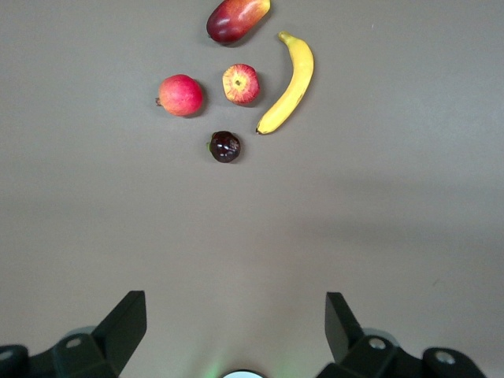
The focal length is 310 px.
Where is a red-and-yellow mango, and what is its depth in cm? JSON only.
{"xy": [236, 16], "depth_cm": 52.6}
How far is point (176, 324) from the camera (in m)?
0.710
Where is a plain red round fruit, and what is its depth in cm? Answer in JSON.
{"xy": [181, 96], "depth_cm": 54.9}
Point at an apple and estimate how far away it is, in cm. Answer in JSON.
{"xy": [241, 83], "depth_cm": 53.7}
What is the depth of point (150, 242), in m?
0.677
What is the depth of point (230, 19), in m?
0.526
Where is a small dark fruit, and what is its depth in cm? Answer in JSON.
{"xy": [225, 146], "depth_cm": 57.5}
